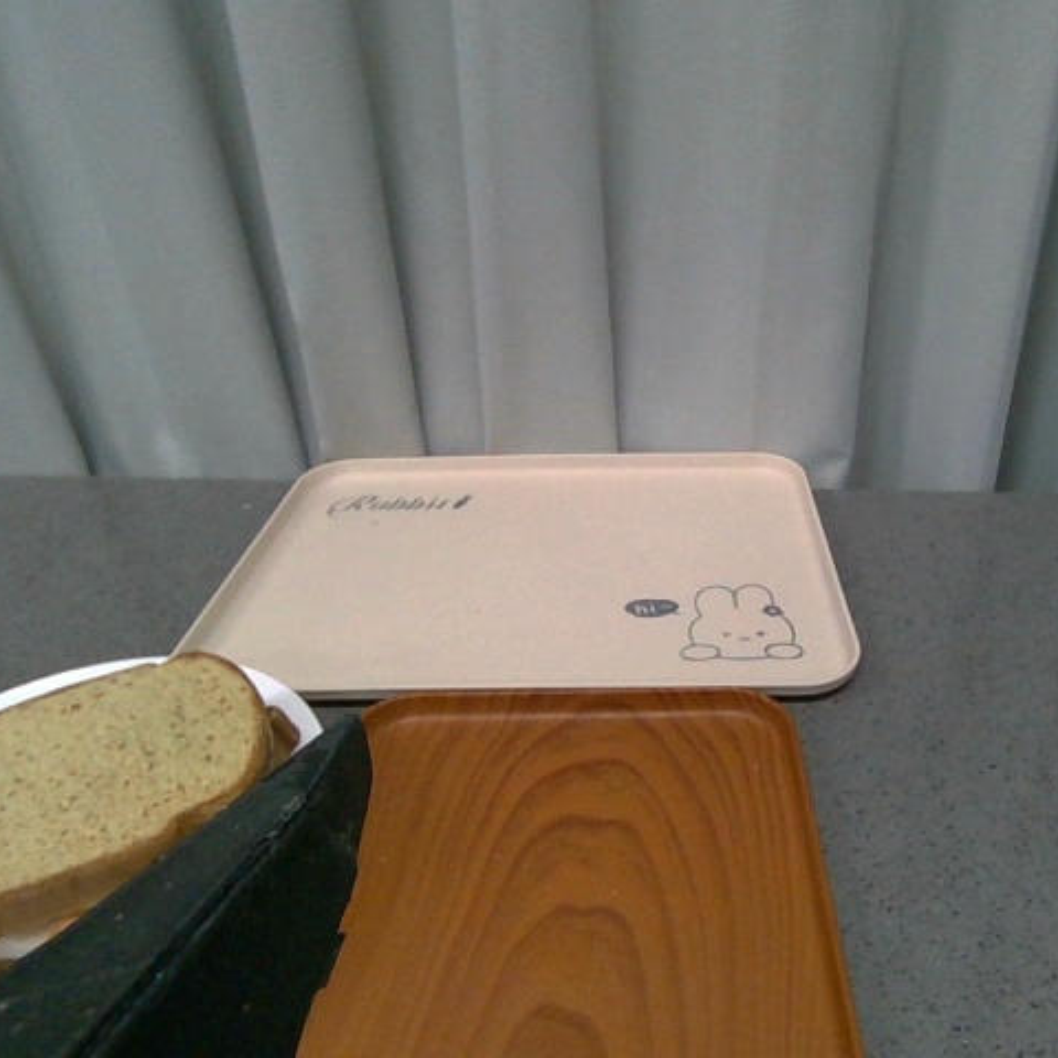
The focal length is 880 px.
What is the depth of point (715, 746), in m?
0.42
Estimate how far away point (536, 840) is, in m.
0.38
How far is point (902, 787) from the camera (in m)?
0.41
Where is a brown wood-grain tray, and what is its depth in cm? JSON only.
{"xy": [591, 865], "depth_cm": 36.9}
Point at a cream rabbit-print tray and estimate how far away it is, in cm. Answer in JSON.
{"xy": [439, 571], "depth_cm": 56.0}
